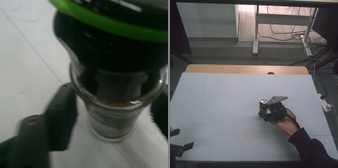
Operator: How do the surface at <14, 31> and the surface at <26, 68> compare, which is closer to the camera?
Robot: surface at <26, 68>
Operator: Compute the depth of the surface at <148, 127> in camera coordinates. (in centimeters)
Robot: 12.4
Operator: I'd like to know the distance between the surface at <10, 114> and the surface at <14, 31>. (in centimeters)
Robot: 11.5
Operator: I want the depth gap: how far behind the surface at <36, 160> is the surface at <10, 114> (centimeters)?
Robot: 9.9
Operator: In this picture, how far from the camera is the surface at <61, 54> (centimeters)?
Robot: 17.7
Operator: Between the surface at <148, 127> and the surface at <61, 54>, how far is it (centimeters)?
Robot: 11.9
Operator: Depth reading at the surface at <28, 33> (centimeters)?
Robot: 20.1
